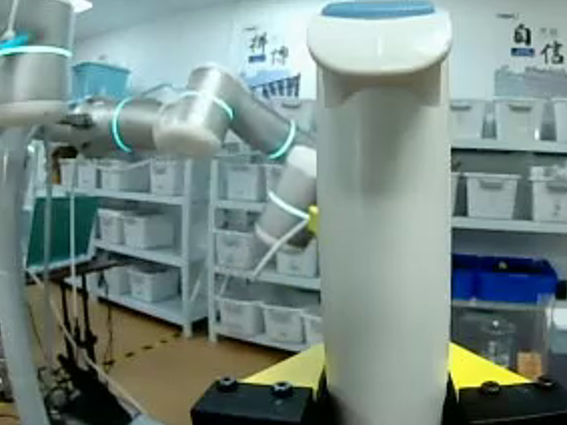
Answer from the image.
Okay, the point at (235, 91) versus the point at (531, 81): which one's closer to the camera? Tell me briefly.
The point at (235, 91) is nearer the lens.
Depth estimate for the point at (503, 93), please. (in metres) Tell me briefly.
It's about 2.35 m away.
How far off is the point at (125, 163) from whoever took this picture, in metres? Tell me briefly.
I'd estimate 3.33 m.
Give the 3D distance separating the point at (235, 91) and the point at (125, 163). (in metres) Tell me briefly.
Close to 2.75 m.
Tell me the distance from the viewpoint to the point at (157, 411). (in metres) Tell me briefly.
Around 1.84 m.
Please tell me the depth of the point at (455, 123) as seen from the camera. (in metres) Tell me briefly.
The point at (455, 123) sits about 2.12 m away.
